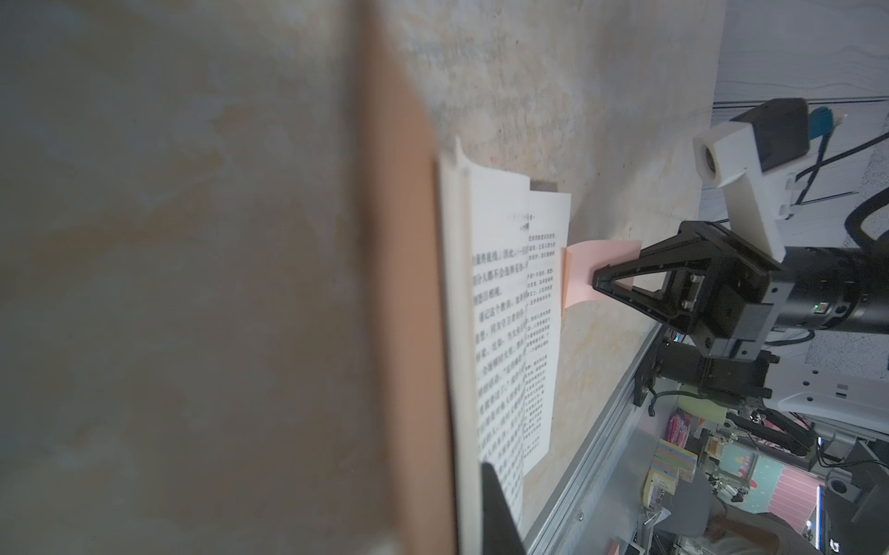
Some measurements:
forward reach from fingertips to the pink sticky note at [589, 269]: 15 cm
the pink sticky note at [589, 269] left/right of gripper: right
